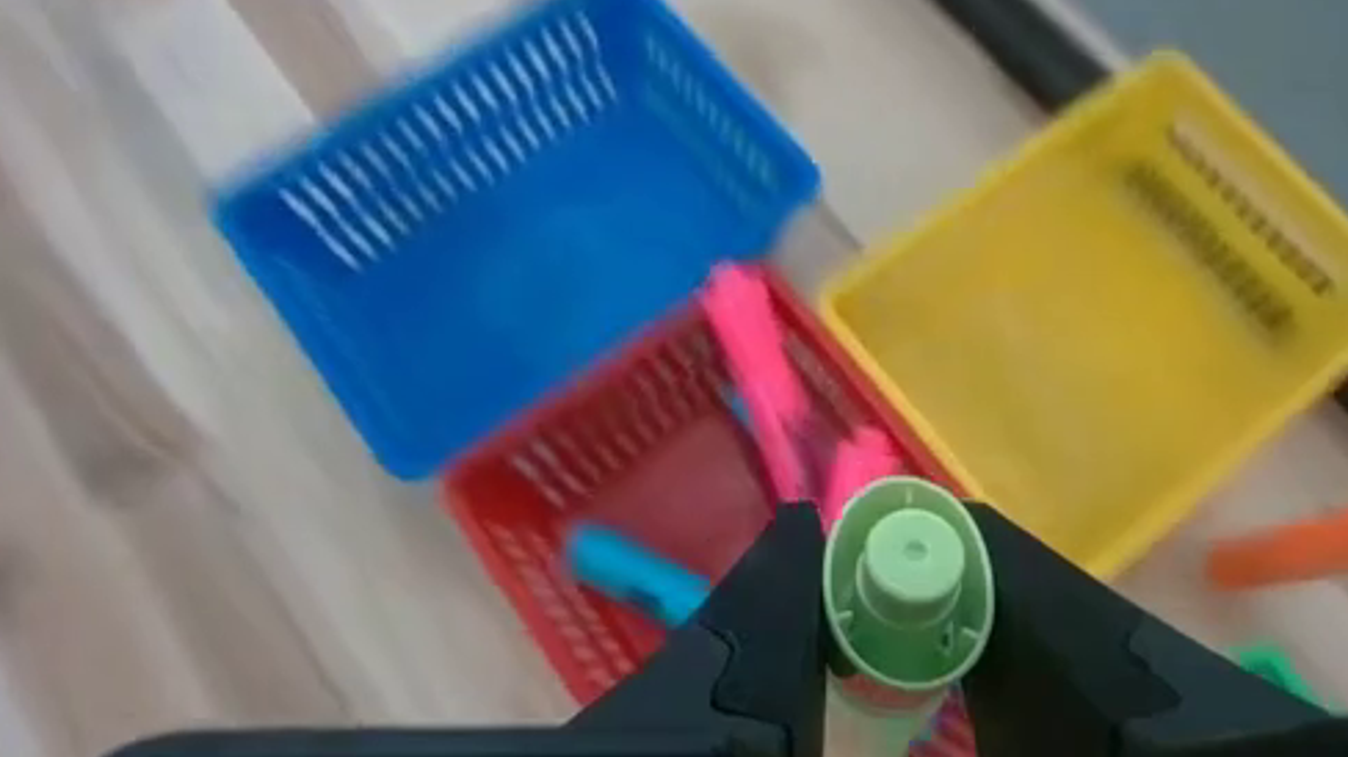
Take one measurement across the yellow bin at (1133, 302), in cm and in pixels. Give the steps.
Actual size ~ 11.2 cm
Edges: (998, 165), (1250, 452)
Size in pixels = sqrt((1250 - 998)**2 + (452 - 165)**2) = 382 px
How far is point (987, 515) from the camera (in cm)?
10.2
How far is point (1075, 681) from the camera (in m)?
0.07
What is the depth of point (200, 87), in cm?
34.4
